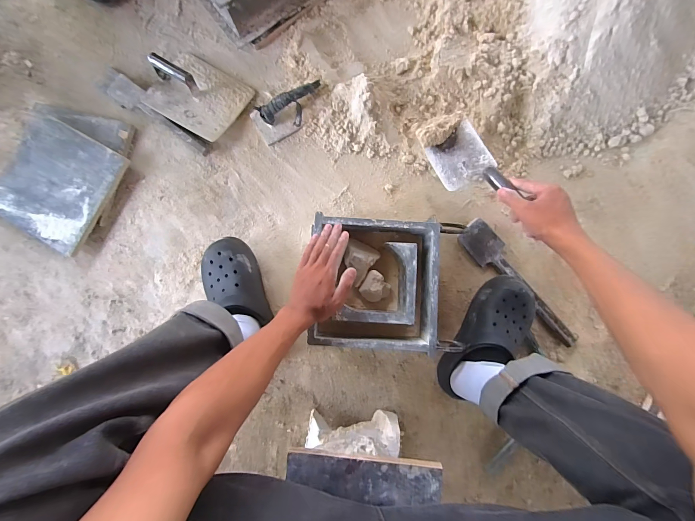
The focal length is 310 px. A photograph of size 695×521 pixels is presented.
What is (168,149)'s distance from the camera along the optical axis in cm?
73.0

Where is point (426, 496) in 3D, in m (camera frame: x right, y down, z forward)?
(0.124, 0.371, 0.490)

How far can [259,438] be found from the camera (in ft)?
2.247

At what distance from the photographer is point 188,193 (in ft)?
2.351

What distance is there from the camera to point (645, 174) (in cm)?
73.3

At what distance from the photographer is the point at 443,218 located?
2.333 feet

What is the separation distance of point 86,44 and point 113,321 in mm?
671

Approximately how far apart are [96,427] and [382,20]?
0.924 metres

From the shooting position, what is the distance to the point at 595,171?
73.2cm

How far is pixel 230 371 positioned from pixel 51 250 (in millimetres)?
670

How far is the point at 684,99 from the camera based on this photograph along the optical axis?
737mm

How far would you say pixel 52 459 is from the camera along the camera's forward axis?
235 mm

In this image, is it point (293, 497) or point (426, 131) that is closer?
point (293, 497)

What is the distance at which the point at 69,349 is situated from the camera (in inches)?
27.07

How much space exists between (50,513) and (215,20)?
92.3 centimetres

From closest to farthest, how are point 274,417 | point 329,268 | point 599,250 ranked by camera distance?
point 599,250, point 329,268, point 274,417

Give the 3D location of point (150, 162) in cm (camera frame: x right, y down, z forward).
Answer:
(-46.2, -22.9, 72.9)

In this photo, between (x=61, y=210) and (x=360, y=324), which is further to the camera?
(x=61, y=210)

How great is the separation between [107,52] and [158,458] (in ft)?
3.077

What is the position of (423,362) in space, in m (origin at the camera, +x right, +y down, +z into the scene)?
(0.167, 0.224, 0.685)

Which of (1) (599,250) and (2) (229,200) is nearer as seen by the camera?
(1) (599,250)

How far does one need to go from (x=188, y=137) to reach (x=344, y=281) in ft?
1.702

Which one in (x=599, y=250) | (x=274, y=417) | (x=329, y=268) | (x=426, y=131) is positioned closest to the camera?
(x=599, y=250)
